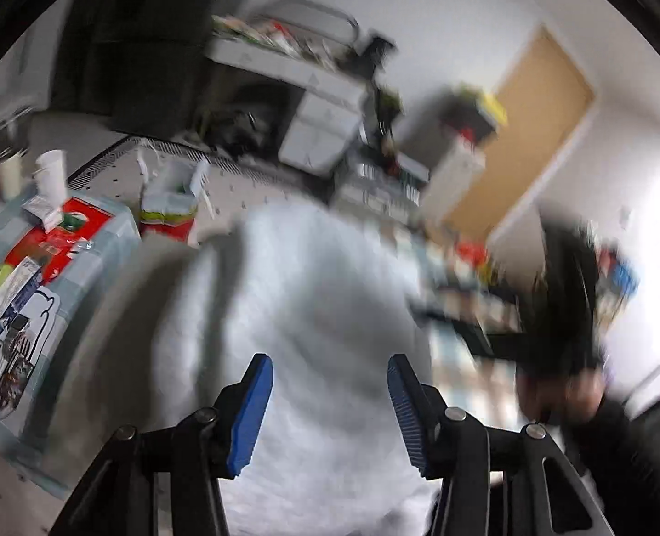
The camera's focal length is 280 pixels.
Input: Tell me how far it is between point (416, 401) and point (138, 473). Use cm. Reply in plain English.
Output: Between point (416, 401) and point (138, 473), the distance is 8.7 centimetres.
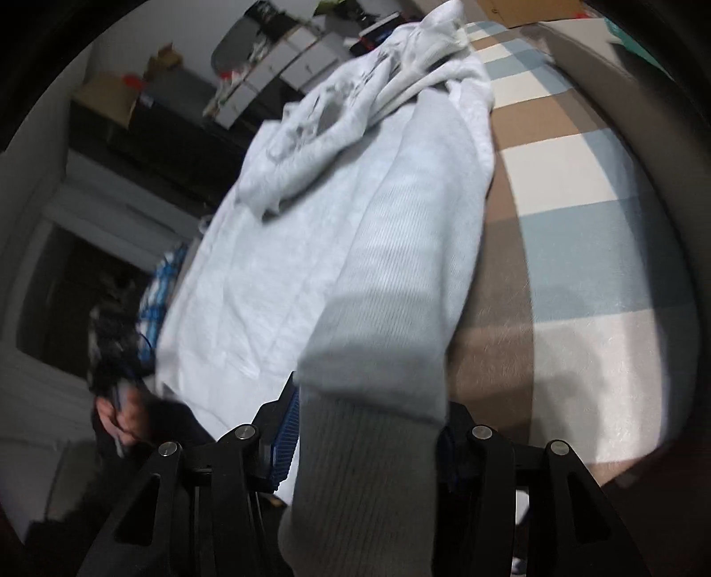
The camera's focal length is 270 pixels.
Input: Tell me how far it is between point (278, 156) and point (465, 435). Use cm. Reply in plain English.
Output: Between point (278, 156) and point (465, 435), the distance is 32.6 centimetres.
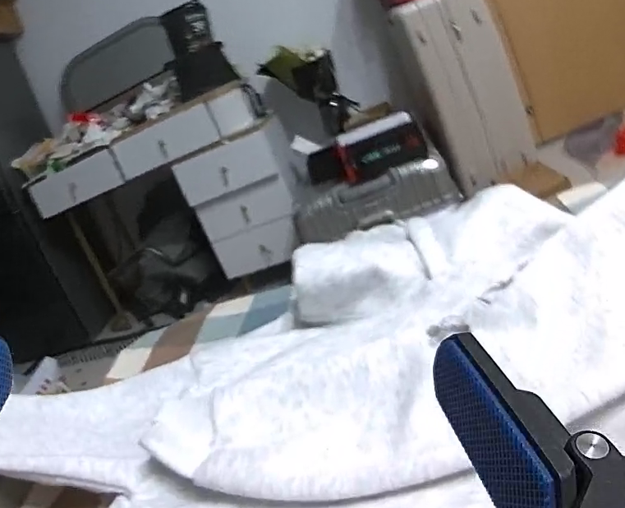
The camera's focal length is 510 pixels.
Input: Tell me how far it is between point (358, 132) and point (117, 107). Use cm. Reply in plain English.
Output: Between point (358, 132) and point (117, 107), the distance is 93.3 centimetres.
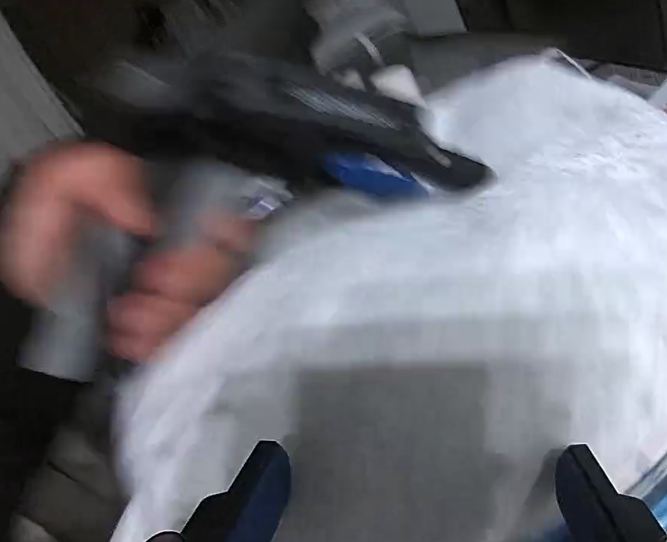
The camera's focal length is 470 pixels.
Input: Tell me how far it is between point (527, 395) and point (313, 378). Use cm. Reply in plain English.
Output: Between point (527, 395) and point (313, 378), the distance is 5.3 centimetres.
